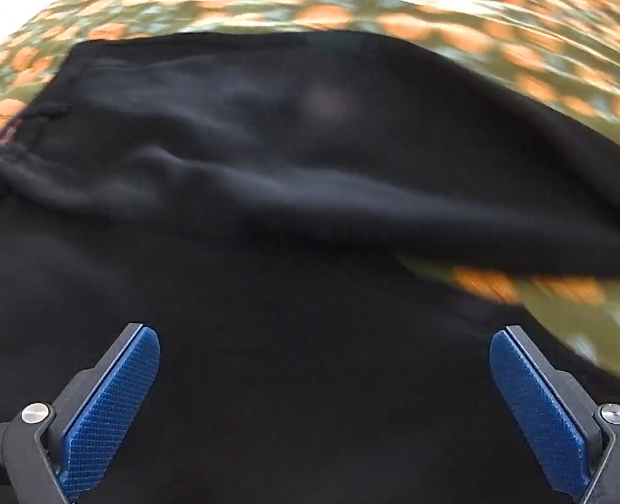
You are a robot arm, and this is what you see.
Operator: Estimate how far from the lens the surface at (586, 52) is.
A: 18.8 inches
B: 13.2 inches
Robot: B
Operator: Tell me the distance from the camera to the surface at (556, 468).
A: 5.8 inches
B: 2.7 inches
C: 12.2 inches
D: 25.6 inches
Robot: B
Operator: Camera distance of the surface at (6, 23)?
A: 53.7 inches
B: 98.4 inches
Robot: A
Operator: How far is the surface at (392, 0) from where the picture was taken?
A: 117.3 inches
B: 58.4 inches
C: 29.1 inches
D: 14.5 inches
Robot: D
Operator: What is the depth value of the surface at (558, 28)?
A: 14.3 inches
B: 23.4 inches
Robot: A
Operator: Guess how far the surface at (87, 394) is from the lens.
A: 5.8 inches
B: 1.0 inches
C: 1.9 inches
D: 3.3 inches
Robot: D
